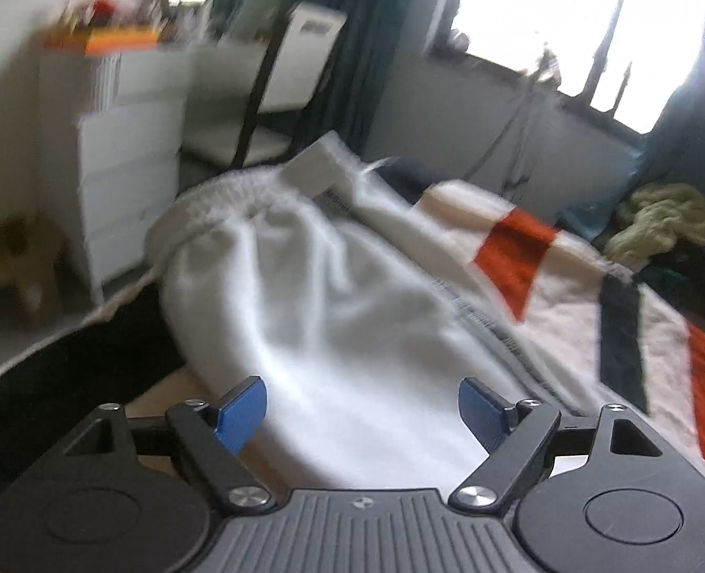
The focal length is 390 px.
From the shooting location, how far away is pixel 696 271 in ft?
3.169

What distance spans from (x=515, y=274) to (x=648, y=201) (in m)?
1.173

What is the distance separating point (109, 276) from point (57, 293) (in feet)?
0.675

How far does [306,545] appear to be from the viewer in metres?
0.049

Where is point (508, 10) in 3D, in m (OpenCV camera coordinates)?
(0.721, -1.309, 1.385)

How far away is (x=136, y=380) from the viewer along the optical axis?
8.46 inches

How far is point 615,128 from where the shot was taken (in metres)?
1.338

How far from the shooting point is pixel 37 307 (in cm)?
94.9

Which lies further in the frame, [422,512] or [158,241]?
[158,241]

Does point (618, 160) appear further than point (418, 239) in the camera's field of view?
Yes

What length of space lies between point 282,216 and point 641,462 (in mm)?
292

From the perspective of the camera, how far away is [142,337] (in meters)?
0.243

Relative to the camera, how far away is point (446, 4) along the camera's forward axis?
1.441 m

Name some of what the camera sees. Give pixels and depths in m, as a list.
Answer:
- chair [281, 83]: 1.107 m
- striped blanket [558, 292]: 0.506 m

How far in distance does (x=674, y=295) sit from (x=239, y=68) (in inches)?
64.67

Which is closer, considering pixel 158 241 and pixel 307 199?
pixel 158 241

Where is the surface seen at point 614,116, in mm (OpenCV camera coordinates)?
(1180, -779, 1343)

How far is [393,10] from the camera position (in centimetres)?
141.3
